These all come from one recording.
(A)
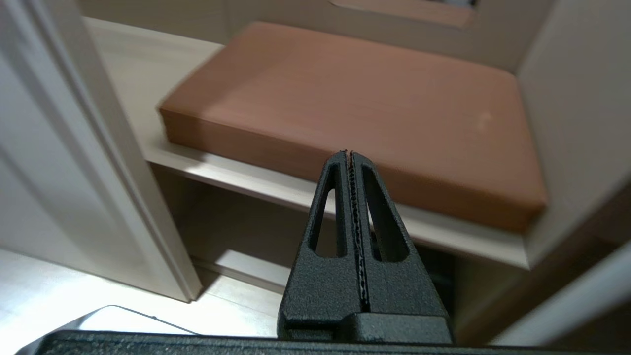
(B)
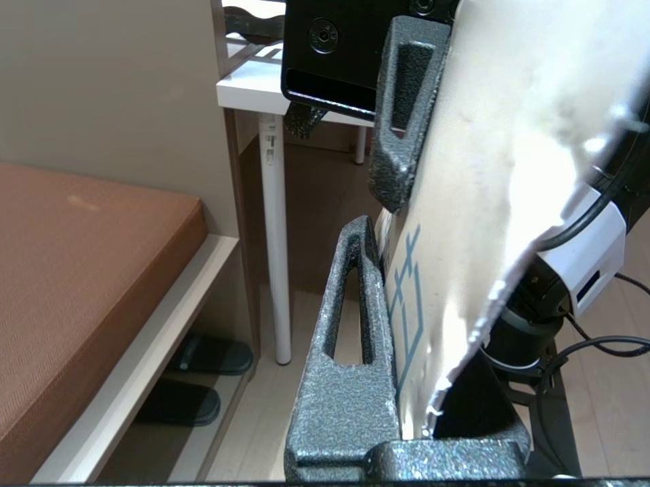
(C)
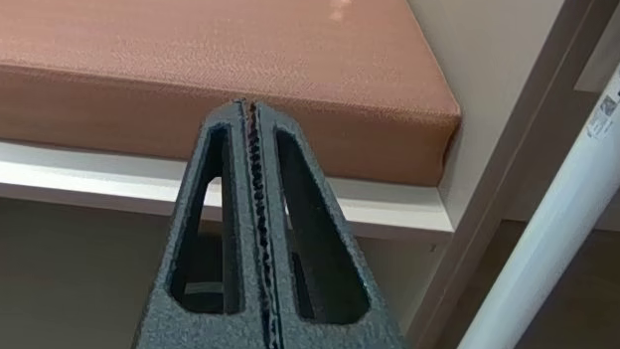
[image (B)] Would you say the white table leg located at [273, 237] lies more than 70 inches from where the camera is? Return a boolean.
false
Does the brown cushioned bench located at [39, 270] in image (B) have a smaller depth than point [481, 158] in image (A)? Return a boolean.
false
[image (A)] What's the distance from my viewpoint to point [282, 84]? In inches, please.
approx. 23.9 inches
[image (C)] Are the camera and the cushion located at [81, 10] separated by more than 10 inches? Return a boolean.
true
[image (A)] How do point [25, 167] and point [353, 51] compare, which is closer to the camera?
point [25, 167]
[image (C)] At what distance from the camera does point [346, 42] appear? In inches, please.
approx. 24.9 inches
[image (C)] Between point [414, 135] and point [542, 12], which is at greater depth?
point [414, 135]
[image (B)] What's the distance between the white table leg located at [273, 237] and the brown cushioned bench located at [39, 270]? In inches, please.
approx. 14.9 inches
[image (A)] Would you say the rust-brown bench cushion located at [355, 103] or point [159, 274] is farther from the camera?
point [159, 274]
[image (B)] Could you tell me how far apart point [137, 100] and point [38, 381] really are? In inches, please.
approx. 17.2 inches
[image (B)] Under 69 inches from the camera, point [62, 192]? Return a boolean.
true
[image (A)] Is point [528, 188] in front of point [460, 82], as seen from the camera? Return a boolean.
true
